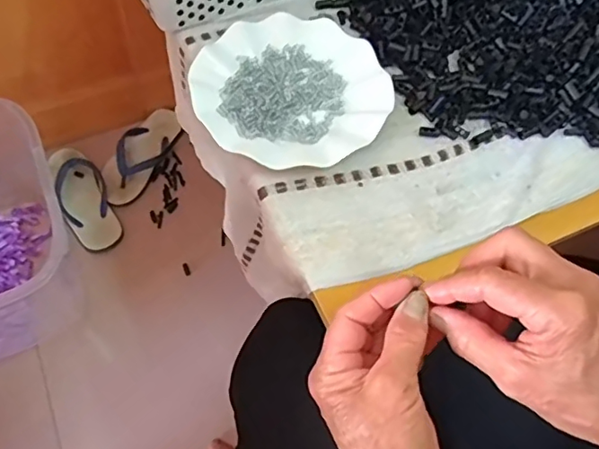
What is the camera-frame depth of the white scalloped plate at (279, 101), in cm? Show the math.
Edges: (188, 88), (394, 88)
Actual size across the view ≈ 19.8 cm
Size in pixels = 394 - 188 = 206 px
Focal length ≈ 540 px
Depth = focal length * actual size / size in pixels = 540 * 19.8 / 206 = 51.9 cm
